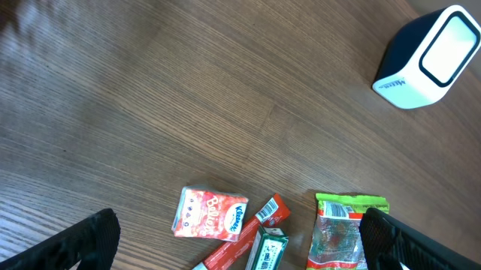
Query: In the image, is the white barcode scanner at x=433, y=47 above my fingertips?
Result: Yes.
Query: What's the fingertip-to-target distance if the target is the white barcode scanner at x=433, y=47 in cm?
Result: 37.6 centimeters.
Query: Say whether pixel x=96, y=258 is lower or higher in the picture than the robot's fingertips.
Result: Lower.
